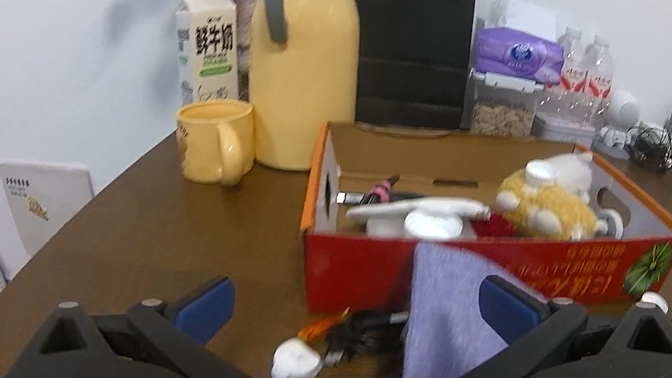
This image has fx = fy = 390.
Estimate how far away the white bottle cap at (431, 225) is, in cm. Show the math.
True size ≈ 4.2 cm
Endpoints: (404, 222), (462, 230)
Size in the image = √((462 - 404)² + (230 - 222)²) = 59 px
Depth = focal length · true size / size in the image = 390 · 4.2 / 59 = 27.8 cm
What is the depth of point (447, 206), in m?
0.28
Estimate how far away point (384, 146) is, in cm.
44.1
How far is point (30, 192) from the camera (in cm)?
80.6
